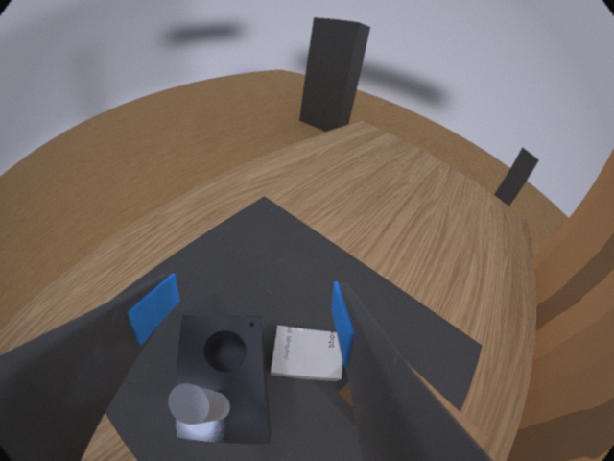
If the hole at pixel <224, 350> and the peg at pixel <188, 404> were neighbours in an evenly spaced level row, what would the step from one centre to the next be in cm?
4.6
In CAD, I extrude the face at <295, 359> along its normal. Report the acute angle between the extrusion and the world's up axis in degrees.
0
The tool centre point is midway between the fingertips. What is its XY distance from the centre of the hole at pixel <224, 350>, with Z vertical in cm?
2.9
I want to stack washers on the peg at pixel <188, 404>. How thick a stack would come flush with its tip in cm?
6.0
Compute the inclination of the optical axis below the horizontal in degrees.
46
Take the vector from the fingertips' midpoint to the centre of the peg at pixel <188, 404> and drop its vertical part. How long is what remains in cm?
6.6
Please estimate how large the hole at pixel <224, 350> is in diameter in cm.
3.5
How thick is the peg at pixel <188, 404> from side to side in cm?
2.2
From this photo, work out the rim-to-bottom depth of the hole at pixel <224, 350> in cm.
2.6
